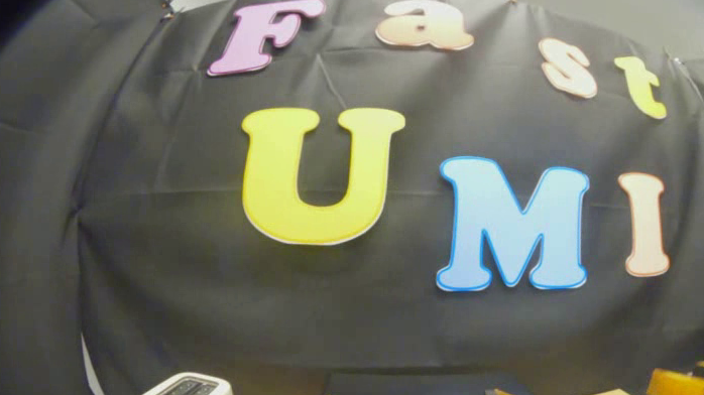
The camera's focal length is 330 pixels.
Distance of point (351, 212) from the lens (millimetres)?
645 millimetres

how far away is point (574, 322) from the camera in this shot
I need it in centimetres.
55.8 centimetres

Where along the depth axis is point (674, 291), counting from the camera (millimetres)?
529 millimetres

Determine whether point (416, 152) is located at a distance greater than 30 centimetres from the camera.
yes

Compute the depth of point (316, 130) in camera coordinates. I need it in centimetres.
71.2 centimetres

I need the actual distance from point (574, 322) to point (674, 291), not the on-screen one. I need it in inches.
15.9 inches

